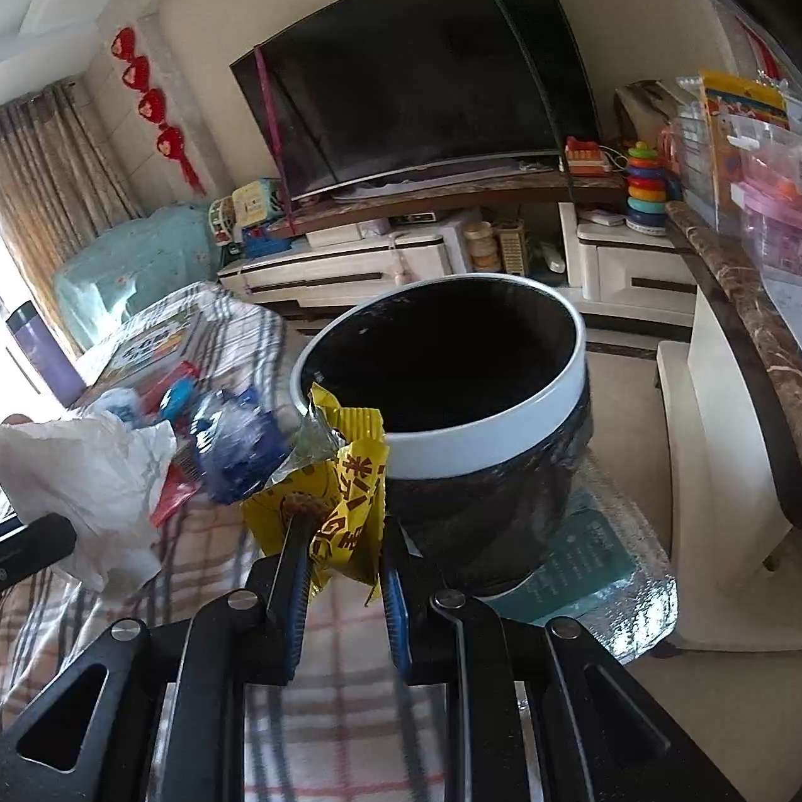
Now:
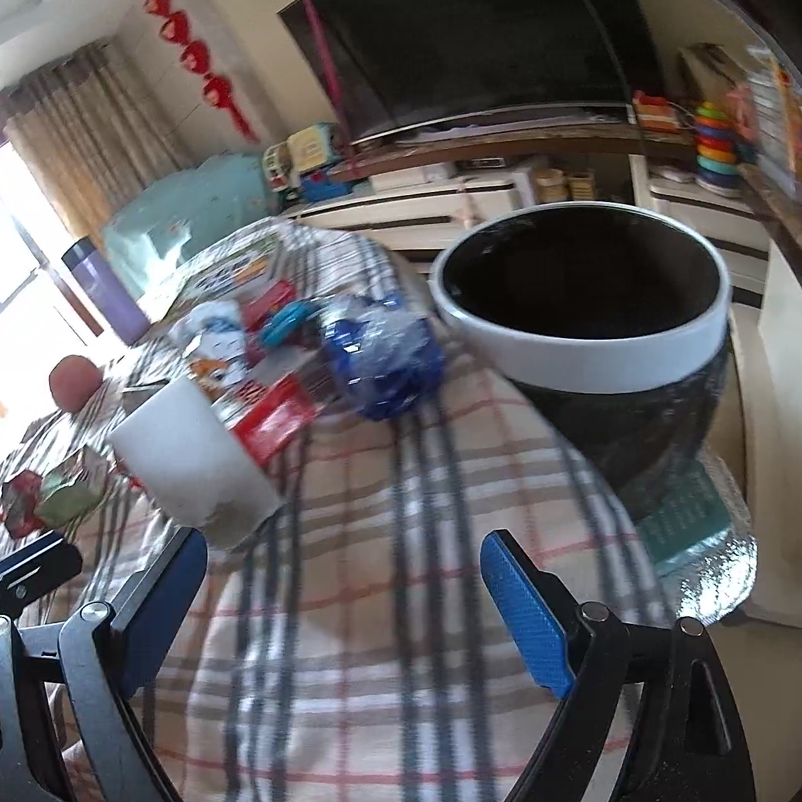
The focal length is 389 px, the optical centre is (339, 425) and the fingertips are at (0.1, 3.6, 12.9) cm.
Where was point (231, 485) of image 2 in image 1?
[123, 550]
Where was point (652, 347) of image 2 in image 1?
[482, 430]
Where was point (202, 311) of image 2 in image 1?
[105, 400]
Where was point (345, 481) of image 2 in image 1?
[205, 552]
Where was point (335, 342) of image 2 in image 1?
[196, 437]
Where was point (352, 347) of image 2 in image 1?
[203, 444]
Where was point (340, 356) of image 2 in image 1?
[198, 450]
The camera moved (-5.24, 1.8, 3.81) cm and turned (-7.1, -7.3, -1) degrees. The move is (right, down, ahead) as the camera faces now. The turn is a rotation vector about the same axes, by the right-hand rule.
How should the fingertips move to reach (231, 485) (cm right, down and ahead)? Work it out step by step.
In image 1: (123, 550)
Lens distortion: too large to triangulate
Depth: about 16.7 cm
Right of the camera: about -4.8 cm
Down from the camera: about 2.7 cm
From the fingertips = (right, down, depth) - fingertips = (-4.8, 2.7, 16.7) - (0.1, 3.6, 12.9) = (-4.9, -0.9, 3.8) cm
Between the fingers? no
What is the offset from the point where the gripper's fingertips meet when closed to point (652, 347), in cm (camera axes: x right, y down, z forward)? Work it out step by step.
In image 1: (482, 430)
Lens distortion: too large to triangulate
Depth: about 11.9 cm
Right of the camera: about 12.9 cm
Down from the camera: about -3.2 cm
From the fingertips = (right, down, depth) - fingertips = (12.9, -3.2, 11.9) - (0.1, 3.6, 12.9) = (12.8, -6.8, -1.0) cm
Between the fingers? no
